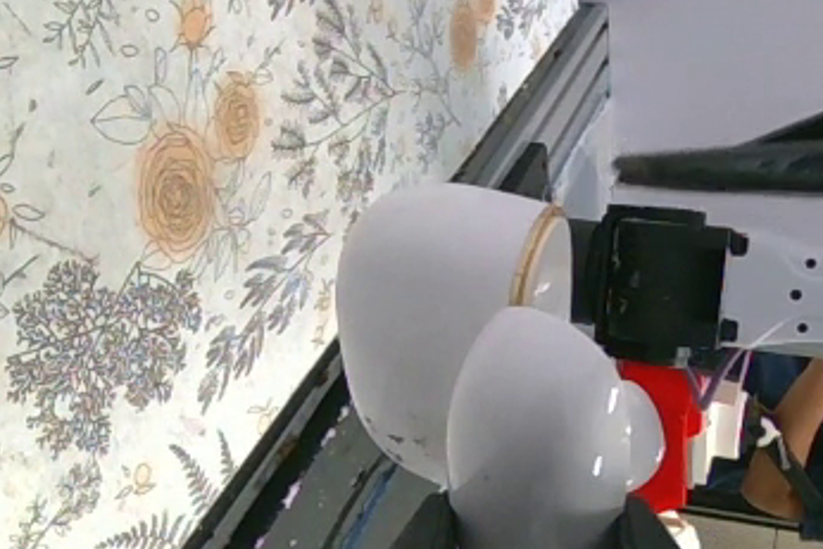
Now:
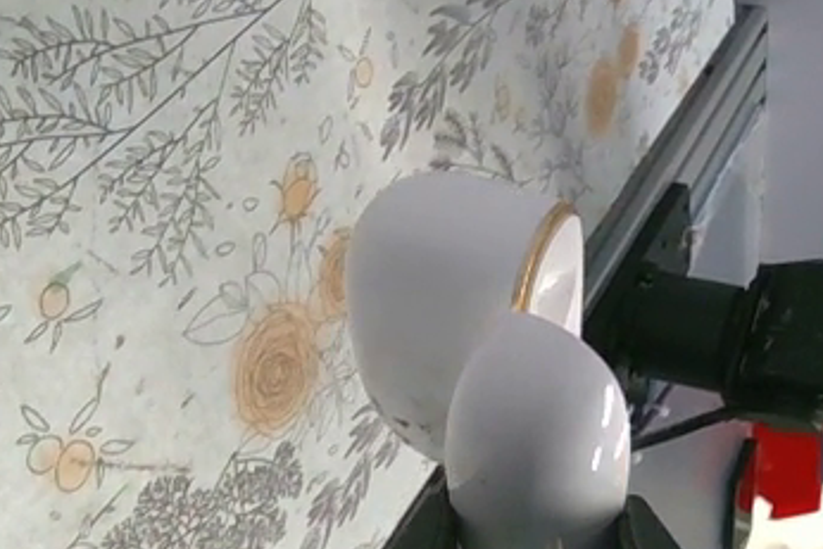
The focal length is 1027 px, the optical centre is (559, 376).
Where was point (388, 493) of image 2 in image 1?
[281, 361]
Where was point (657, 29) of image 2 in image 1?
out of view
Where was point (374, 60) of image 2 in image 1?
out of view
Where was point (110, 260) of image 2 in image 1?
[25, 20]
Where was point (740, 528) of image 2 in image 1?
hidden
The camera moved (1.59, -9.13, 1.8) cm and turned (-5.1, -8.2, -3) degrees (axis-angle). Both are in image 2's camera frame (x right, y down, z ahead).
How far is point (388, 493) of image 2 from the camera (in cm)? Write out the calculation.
In image 1: (281, 361)
Lens distortion: small
Corrected for the turn = (281, 361) rotated by (5.1, 8.2, 3) degrees = (436, 260)
Disparity in y = 260 − 493 = -233 px
Pixels from centre = 260 − 376 = -116 px
Depth = (focal length × move down − pixels from centre × move ahead) / disparity = (1027 × (-9.13) − (-116) × 1.8) / (-233) = (-9376.51 − (-208.8)) / (-233) = -9167.71 / (-233) = 39.3 cm
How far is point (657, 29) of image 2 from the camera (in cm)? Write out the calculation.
In image 1: out of view, so can't triangulate
Depth by eye ≈ 56.6 cm
